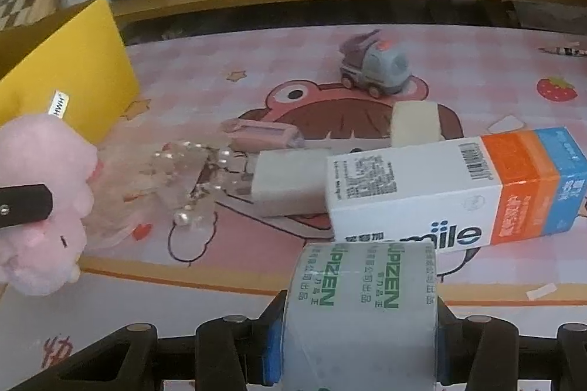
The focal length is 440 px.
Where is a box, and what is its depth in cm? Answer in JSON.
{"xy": [516, 184], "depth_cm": 21.5}
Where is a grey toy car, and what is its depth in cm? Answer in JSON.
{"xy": [373, 65], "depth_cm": 34.8}
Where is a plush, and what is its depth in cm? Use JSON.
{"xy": [34, 148], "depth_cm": 19.2}
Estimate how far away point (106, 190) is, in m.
0.321
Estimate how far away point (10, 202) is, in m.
0.147
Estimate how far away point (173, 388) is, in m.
0.205
